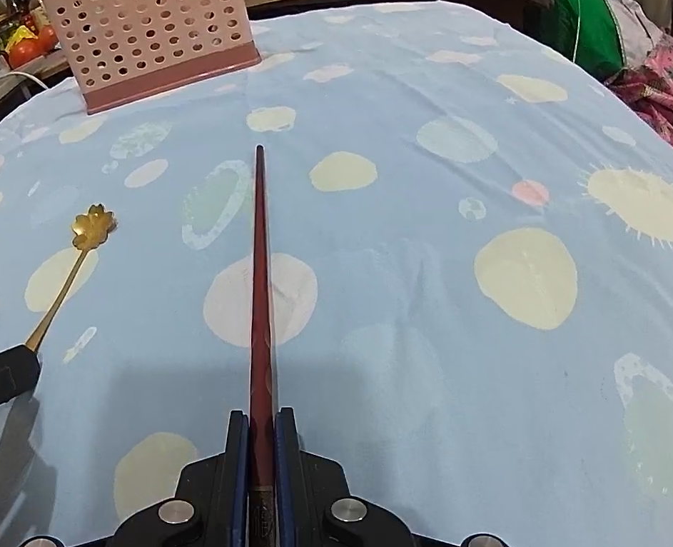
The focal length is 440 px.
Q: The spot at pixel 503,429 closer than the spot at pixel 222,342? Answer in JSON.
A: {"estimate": true}
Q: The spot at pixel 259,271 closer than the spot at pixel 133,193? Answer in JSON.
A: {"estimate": true}
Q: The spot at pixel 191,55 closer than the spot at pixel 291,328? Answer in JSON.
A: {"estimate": false}
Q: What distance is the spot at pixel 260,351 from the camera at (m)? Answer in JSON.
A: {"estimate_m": 0.141}
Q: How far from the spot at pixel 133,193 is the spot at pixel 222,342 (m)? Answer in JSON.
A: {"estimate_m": 0.138}
